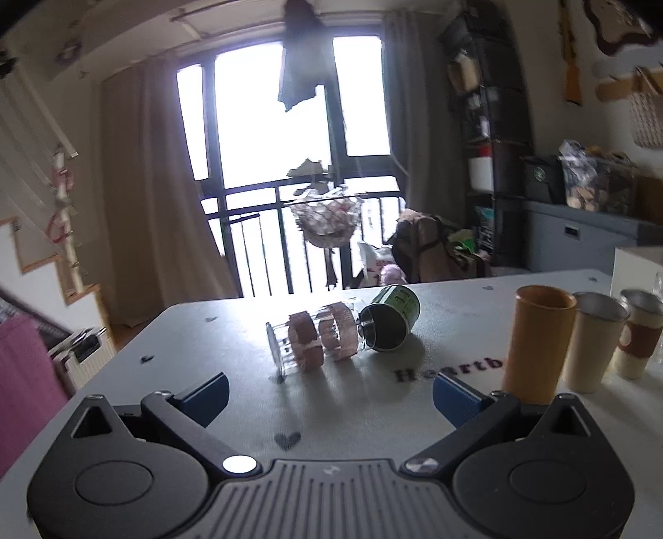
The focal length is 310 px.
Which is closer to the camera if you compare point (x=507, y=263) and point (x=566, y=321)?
point (x=566, y=321)
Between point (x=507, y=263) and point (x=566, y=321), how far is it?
1.375 metres
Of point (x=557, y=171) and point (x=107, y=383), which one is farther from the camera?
point (x=557, y=171)
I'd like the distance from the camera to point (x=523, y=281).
0.640 metres
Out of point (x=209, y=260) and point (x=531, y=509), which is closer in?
point (x=531, y=509)
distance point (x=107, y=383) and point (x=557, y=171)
1.616 metres
